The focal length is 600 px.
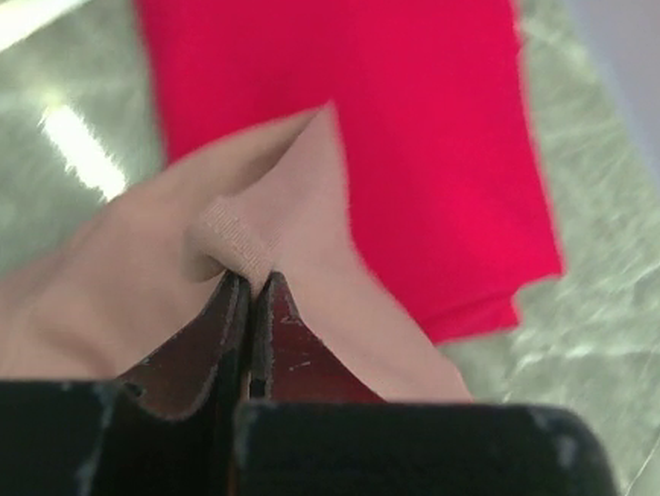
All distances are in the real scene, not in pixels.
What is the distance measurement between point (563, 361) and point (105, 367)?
297mm

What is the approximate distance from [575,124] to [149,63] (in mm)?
280

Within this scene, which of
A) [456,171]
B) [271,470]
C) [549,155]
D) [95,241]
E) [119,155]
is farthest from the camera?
[549,155]

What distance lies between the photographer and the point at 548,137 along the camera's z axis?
1.299 feet

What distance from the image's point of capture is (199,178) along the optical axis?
0.273 meters

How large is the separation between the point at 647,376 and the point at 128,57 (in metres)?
0.408

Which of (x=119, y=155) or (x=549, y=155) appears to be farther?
(x=549, y=155)

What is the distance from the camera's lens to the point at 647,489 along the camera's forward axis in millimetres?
451

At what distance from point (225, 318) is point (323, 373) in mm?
29

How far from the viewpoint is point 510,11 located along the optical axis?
0.352m

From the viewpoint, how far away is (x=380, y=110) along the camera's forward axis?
31.4 centimetres

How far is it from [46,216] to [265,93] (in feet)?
0.401

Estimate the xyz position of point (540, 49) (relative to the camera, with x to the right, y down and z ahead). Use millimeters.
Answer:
(137, -129, 390)

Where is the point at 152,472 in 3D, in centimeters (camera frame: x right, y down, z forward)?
(-1.5, 1.8, 4.9)

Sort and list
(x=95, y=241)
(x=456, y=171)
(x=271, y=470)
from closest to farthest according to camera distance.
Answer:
(x=271, y=470) → (x=95, y=241) → (x=456, y=171)

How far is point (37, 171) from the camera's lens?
27.4 centimetres

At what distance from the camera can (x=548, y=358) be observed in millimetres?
407

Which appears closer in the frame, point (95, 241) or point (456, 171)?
point (95, 241)

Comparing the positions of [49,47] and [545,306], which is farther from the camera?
[545,306]

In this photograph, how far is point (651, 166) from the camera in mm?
432

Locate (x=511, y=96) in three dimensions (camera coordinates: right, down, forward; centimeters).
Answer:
(10.6, -8.9, 35.3)

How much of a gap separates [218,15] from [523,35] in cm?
20.9

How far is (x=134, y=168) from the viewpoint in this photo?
29.2 cm
